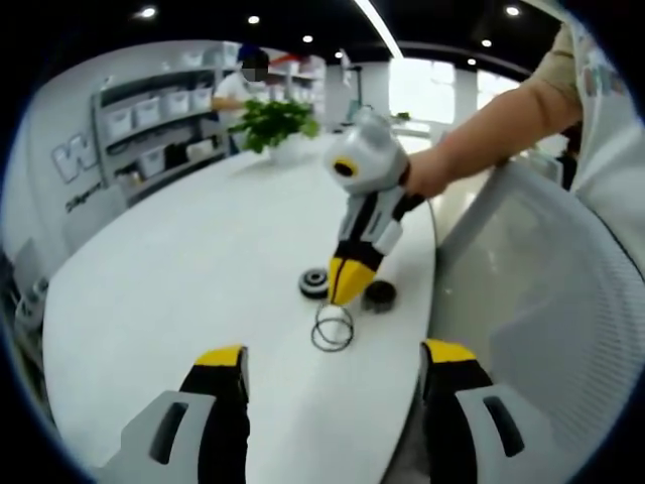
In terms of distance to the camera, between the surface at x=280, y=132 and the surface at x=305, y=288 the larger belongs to the surface at x=280, y=132.
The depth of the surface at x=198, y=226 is 45 cm.
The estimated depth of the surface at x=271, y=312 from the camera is 25 cm.
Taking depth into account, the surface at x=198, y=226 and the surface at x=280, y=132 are 49 cm apart.
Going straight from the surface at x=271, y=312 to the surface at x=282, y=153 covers 73 cm.
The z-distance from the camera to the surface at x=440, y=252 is 33 cm.
